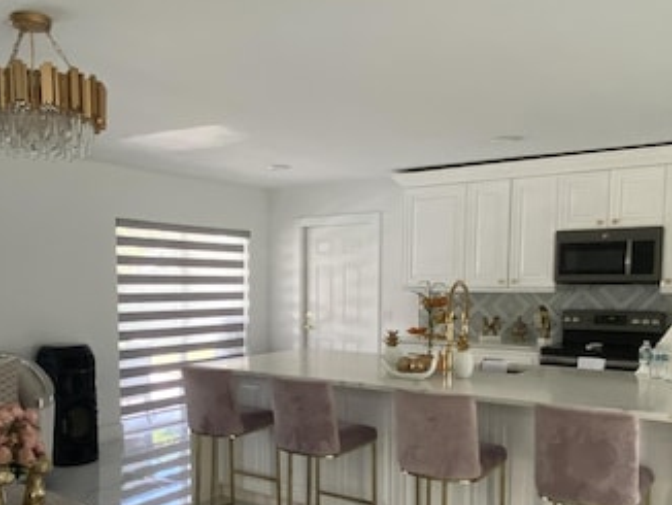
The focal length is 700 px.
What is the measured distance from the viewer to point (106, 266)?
19.6 ft

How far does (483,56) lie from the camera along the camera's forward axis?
3.41m

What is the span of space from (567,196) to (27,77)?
14.0 feet

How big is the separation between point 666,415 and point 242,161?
4117mm

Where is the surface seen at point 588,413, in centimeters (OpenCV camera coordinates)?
(97, 63, 270)

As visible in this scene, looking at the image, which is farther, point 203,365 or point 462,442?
point 203,365

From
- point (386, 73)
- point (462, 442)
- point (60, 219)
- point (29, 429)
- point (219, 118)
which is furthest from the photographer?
point (60, 219)

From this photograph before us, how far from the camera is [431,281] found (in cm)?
631

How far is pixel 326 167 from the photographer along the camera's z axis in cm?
632

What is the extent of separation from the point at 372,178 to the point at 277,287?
1.64 meters

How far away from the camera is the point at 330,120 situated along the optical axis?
4564 mm

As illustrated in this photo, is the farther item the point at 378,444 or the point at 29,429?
the point at 378,444

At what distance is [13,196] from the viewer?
5.34 meters

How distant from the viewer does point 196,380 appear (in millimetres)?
3775

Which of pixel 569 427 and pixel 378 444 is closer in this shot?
pixel 569 427

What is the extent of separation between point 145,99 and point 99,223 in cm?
220

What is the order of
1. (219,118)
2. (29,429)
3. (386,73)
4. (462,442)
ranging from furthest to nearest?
(219,118) → (386,73) → (462,442) → (29,429)

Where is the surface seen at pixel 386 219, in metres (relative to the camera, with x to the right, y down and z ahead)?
(0.47, -0.29, 6.94)

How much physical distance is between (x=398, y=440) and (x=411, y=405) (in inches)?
7.3

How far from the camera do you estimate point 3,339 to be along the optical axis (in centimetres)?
517

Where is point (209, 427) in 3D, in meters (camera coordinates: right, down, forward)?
(-0.71, 0.98, 3.77)

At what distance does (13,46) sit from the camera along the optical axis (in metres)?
3.17

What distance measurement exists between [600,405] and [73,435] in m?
3.94
